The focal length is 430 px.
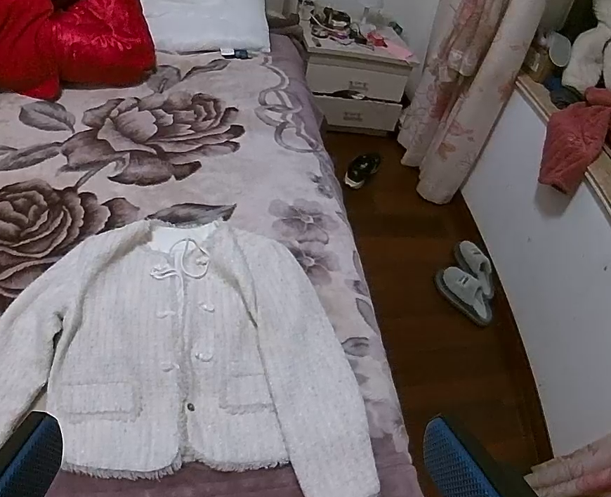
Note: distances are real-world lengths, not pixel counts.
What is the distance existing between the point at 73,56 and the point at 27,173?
456 millimetres

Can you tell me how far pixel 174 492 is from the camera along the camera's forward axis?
2.021 feet

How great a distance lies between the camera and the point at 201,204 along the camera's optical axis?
3.405 feet

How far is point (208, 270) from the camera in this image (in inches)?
35.63

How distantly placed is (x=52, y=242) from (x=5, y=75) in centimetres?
77.2

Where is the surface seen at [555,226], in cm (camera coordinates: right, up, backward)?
(91.2, 9.9, -138.4)

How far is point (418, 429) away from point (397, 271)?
634mm

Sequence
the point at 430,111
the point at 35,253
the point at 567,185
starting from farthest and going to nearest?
1. the point at 430,111
2. the point at 567,185
3. the point at 35,253

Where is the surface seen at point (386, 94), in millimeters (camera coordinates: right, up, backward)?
(405, 745, -1981)

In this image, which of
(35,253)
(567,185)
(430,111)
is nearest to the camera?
(35,253)

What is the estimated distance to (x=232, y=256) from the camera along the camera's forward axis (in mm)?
914

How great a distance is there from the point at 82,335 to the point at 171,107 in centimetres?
80.3

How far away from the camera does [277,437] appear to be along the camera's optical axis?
69.4 centimetres

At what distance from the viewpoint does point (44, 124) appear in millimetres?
1128

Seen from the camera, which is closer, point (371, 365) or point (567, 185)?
point (371, 365)

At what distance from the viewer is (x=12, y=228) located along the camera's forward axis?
2.869 feet

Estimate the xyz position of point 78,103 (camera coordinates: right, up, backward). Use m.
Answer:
(-0.716, 0.491, -1.209)

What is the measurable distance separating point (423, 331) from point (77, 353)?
1.218m

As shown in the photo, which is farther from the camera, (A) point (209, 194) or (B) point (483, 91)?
(B) point (483, 91)

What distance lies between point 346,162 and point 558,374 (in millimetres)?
1325

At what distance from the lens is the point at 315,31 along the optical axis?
1.806 meters

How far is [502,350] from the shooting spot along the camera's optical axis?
1.580m

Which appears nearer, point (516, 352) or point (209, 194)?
point (209, 194)
